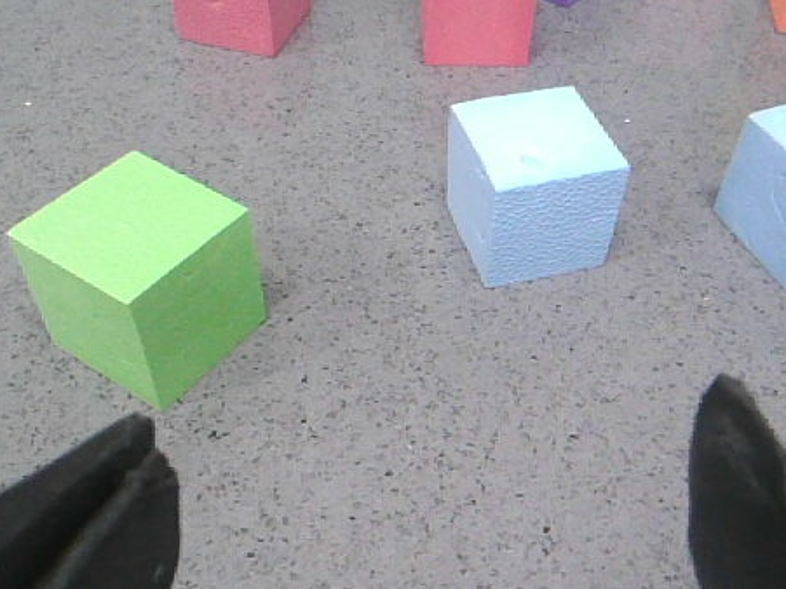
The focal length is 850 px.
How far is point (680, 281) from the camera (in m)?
0.395
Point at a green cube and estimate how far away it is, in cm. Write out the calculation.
Pixel: (142, 276)
Edge pixels: (73, 188), (224, 356)
Span in pixels = sqrt((224 - 73)^2 + (356 - 188)^2) = 226 px
Real span ≈ 8.4 cm
Depth = focal length * real span / span in pixels = 850 * 8.4 / 226 = 31.6 cm
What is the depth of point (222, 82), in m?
0.483
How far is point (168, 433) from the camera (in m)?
0.324
